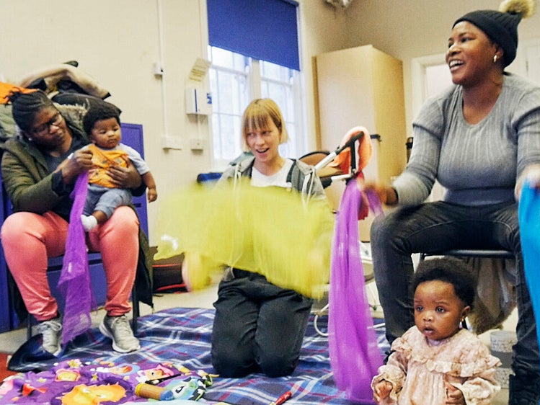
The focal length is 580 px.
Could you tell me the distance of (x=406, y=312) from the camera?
153cm

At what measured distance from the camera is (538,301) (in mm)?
1094

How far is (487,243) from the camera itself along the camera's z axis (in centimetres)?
155

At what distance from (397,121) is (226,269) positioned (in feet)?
16.4

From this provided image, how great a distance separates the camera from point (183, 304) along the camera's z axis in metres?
3.11

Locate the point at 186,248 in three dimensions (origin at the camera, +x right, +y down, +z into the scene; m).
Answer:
(-0.25, 0.14, 1.75)

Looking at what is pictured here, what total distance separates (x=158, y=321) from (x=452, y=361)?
1641mm

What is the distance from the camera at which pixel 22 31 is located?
3391mm

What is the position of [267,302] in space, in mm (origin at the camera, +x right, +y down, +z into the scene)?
(-9, 341, 1971)

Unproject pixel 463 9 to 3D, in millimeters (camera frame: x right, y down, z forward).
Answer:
(2170, -2166, 6381)

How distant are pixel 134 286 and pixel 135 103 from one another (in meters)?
2.04

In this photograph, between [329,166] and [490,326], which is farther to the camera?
[329,166]

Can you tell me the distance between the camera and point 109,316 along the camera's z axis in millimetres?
2279

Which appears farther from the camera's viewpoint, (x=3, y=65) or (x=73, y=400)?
(x=3, y=65)

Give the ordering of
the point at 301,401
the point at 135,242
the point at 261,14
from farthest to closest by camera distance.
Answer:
the point at 261,14 > the point at 135,242 > the point at 301,401

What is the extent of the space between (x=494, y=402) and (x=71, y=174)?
1.62m

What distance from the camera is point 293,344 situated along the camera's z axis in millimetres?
1856

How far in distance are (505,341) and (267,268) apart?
2.56ft

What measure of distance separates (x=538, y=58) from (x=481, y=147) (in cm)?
523

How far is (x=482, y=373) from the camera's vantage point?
1.22 m

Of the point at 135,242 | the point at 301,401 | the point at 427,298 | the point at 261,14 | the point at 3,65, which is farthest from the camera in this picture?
the point at 261,14

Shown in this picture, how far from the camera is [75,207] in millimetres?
2161
